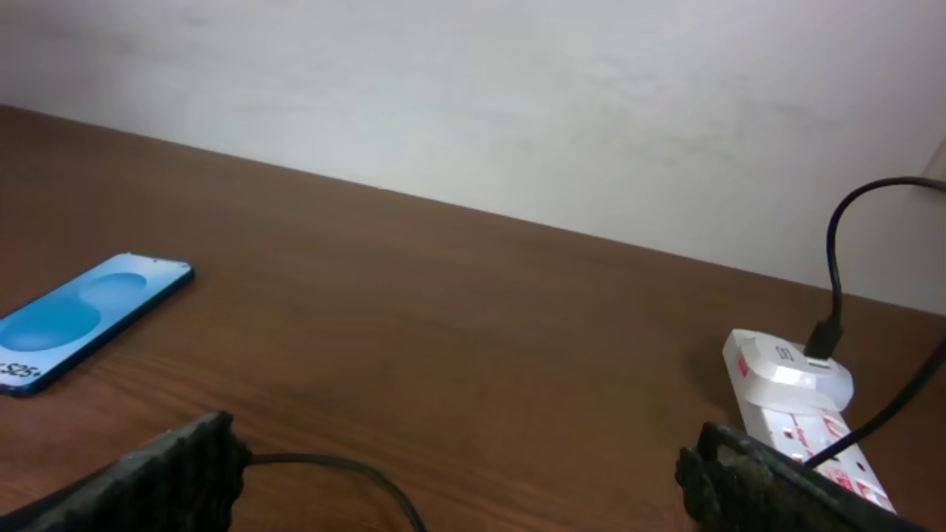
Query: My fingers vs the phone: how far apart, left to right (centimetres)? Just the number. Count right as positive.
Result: -28.8
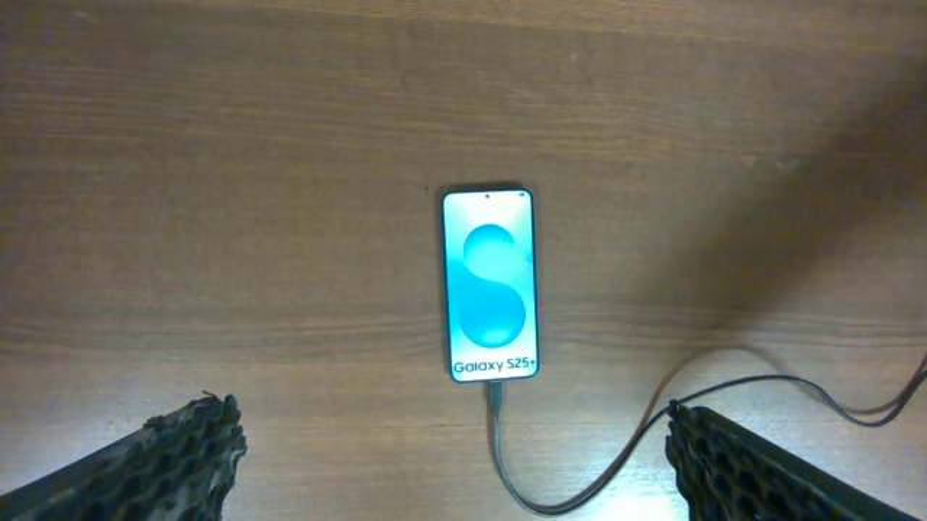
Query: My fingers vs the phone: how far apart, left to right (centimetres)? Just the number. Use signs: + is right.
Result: 2.1
